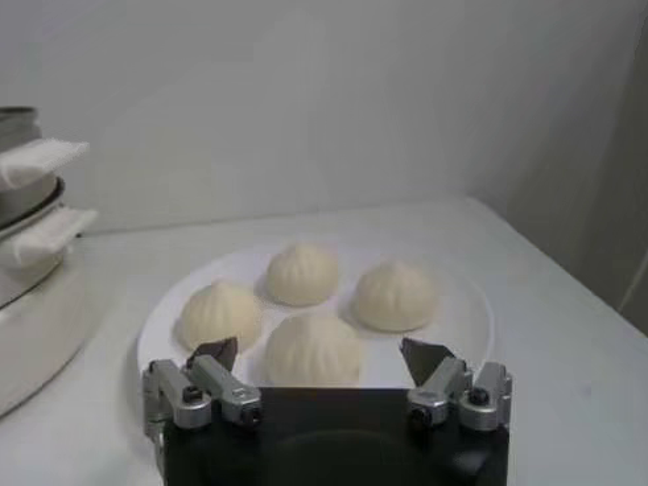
<question>Quick check: how far is the spot at pixel (613, 328) from the white plate at (461, 317)? (Unit: cm) Round it.</question>
<answer>~14 centimetres.</answer>
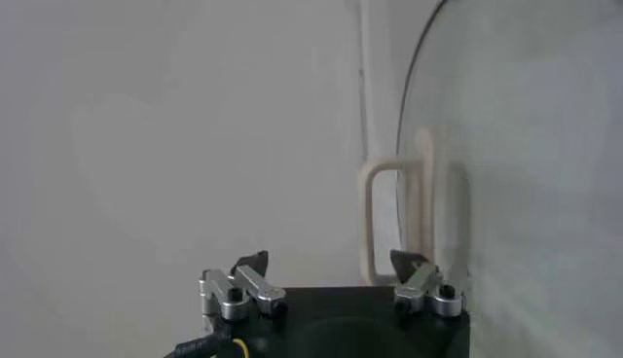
<question>Quick check: how far is the spot at pixel (466, 192) from the spot at pixel (511, 56)? (Unit: cm) Round it.</question>
<answer>~8 centimetres.</answer>
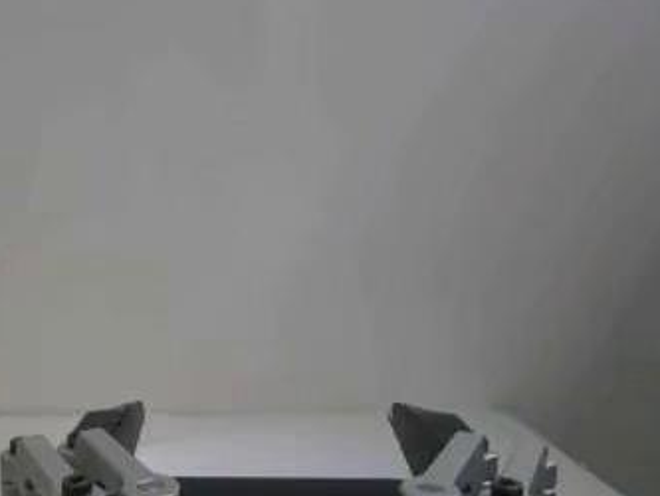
<question>Quick check: how far is the spot at pixel (337, 449) from the spot at pixel (637, 205)? (Unit: cm) Round it.</question>
<answer>~44 centimetres.</answer>
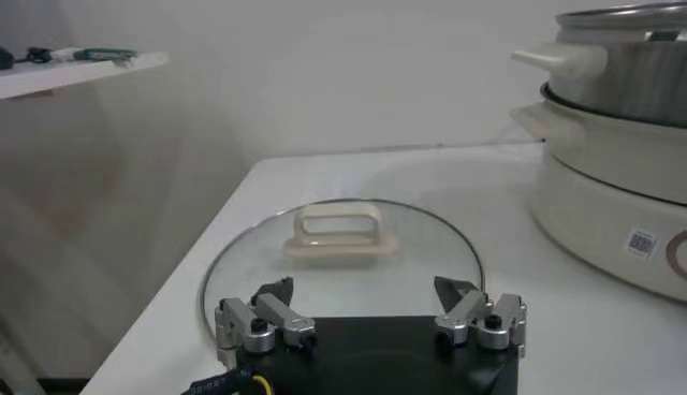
<question>Quick check: how far is the spot at pixel (177, 189) from the cream bar handle at (335, 232)? (Unit: cm) Round it.</question>
<answer>~53 centimetres.</answer>
